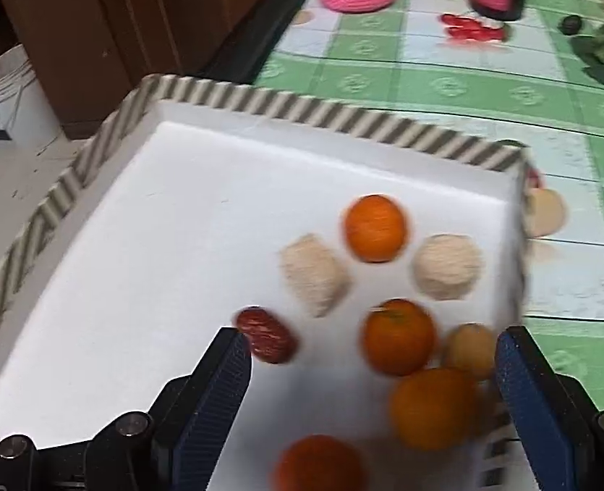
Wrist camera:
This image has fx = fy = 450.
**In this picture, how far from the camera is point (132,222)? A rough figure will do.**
The camera is 23 cm from point (132,222).

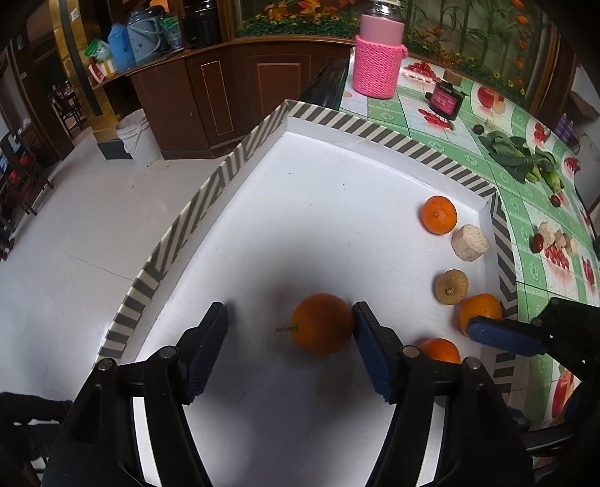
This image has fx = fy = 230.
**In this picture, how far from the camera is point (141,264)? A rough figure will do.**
The camera is 102 cm from point (141,264).

